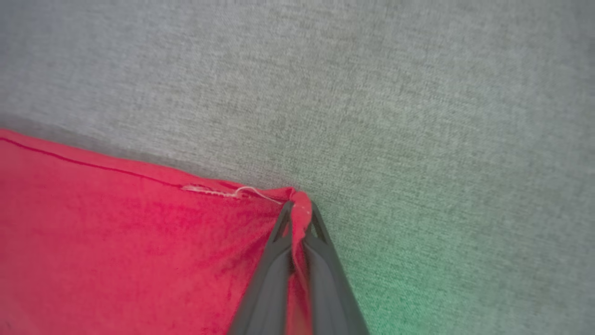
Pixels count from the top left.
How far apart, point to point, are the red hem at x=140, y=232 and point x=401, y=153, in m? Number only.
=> 0.112
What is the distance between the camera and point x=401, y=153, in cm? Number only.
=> 9.4
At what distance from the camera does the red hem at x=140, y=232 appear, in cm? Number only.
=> 9.4
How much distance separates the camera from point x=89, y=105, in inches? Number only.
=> 4.1
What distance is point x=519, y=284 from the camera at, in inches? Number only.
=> 3.5
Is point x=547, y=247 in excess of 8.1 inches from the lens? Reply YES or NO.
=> NO
